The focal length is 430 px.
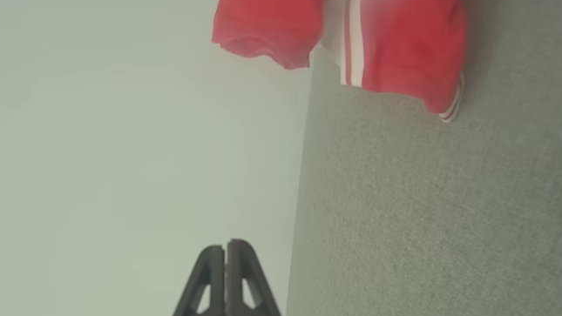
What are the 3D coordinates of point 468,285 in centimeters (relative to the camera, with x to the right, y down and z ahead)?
(8.4, 5.8, 19.9)

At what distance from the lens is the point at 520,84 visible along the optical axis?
0.180 m

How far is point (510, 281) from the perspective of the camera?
7.01 inches

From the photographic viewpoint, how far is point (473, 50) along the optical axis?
20.5 centimetres

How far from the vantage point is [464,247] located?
0.202m

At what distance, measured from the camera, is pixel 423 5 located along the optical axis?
20.8cm

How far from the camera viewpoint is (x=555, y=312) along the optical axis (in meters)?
0.159

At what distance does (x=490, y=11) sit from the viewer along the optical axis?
0.196 meters

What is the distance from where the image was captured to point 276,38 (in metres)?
0.243

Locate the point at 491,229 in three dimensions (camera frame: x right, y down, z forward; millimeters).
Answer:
(87, 30, 189)

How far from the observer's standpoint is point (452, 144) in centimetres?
21.4

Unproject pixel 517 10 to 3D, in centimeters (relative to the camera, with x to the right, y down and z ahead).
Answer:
(8.9, -5.6, 18.4)
